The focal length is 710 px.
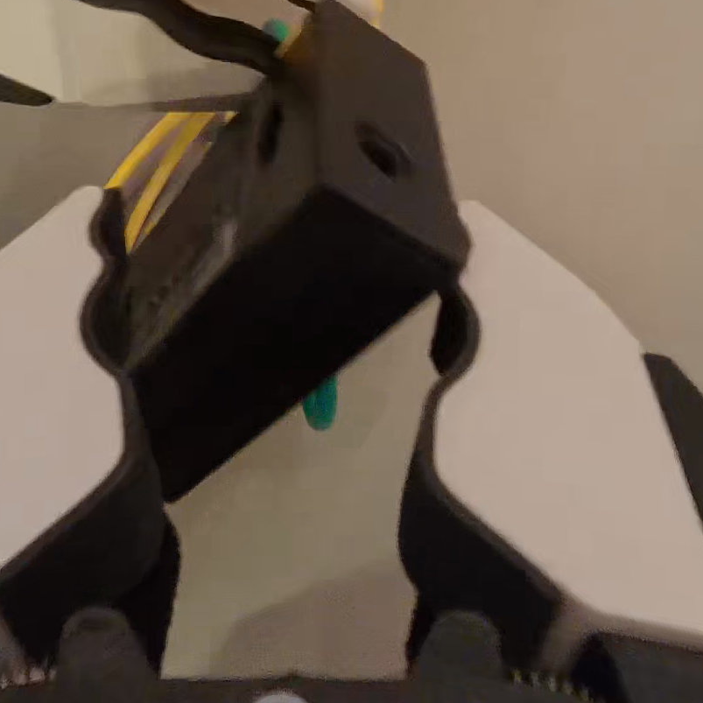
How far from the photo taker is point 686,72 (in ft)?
0.896

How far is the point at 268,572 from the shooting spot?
0.279 metres

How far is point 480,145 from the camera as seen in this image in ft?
0.928

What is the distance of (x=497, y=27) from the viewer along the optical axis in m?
0.286

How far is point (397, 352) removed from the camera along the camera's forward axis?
0.280 meters

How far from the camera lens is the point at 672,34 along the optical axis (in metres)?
0.275

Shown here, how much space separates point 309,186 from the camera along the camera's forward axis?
0.084 metres

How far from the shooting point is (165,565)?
28.4 cm

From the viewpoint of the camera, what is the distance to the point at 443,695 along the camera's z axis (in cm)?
5.7
